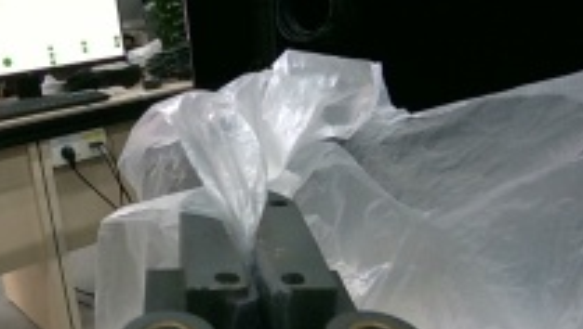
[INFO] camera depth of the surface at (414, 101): 1.34 m
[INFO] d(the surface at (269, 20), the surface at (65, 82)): 0.90 m
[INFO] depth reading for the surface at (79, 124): 1.59 m
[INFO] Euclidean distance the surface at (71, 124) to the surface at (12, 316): 0.95 m
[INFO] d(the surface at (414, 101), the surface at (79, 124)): 0.86 m
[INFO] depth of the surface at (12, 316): 2.08 m
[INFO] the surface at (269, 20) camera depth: 1.45 m
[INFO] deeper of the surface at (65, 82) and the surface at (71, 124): The surface at (65, 82)
